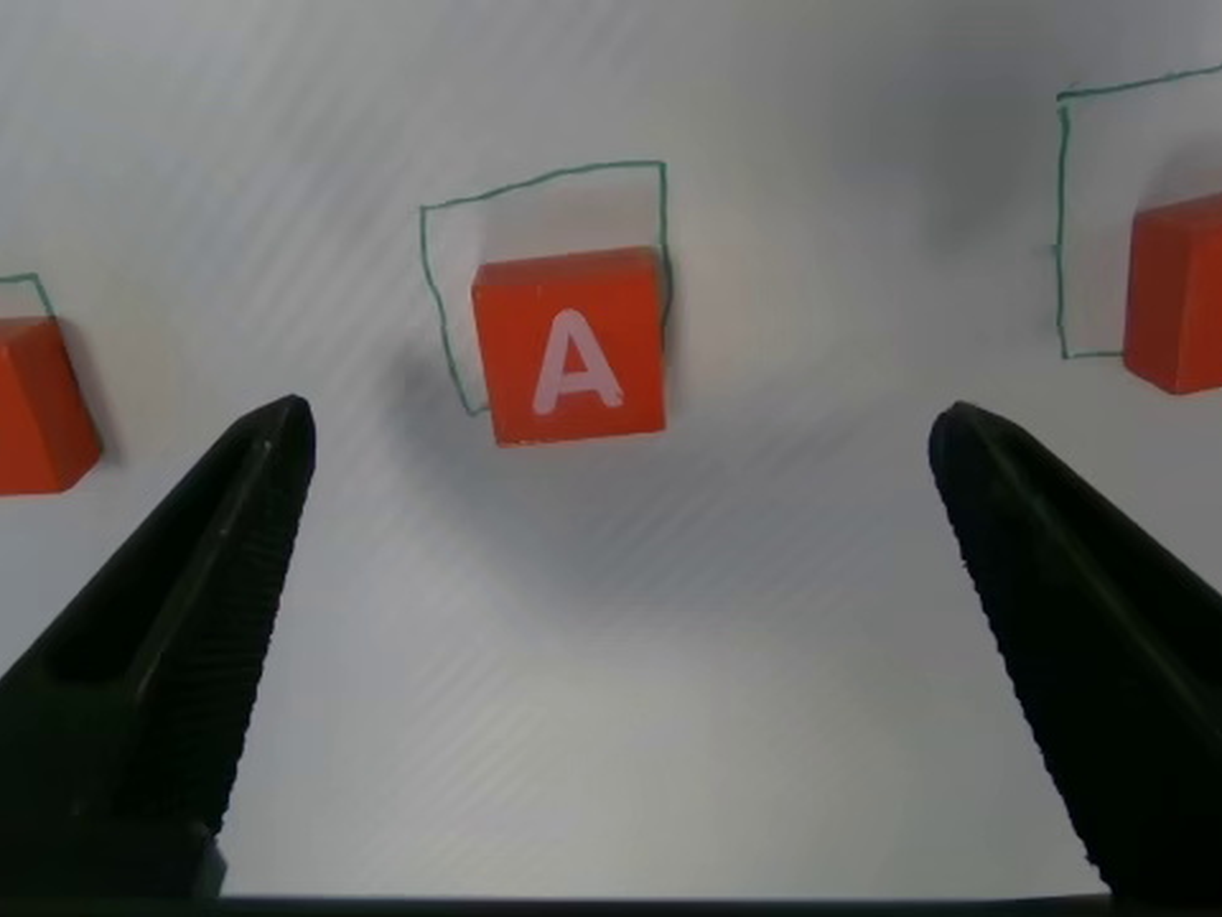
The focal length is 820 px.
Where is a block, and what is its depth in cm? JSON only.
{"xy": [568, 347], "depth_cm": 13.4}
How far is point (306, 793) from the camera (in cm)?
20.1
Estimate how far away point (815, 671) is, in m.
0.184
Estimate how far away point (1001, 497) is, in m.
0.102
